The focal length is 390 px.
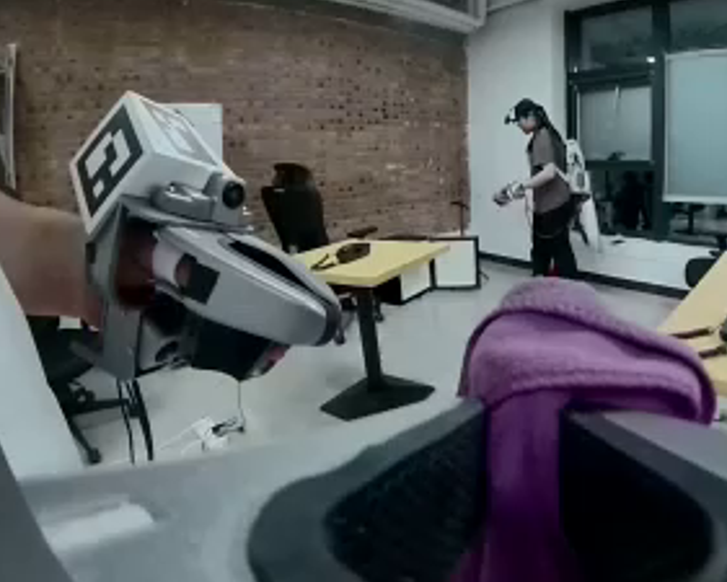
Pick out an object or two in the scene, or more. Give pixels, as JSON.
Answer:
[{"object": "cloth", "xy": [536, 518]}]

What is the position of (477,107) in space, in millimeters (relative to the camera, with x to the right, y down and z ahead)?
(1005, -1763, 3421)

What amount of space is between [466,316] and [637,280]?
1349mm

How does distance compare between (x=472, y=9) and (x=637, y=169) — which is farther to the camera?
(x=472, y=9)

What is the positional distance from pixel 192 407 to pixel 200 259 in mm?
1982

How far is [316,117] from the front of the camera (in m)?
2.94

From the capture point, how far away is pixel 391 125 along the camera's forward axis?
10.612ft

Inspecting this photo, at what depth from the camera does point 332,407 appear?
1.81 meters

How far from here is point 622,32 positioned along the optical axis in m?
2.28

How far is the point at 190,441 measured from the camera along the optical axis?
1692mm

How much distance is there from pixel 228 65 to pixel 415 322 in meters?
2.14

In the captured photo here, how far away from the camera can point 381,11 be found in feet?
9.47

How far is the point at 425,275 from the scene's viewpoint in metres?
3.08

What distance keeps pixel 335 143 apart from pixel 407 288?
4.130 feet

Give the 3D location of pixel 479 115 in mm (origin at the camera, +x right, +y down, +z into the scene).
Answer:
(1033, -1684, 3426)

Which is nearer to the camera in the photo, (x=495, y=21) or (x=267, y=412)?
(x=267, y=412)

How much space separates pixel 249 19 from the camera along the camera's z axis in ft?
8.28

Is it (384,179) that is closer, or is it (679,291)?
(679,291)
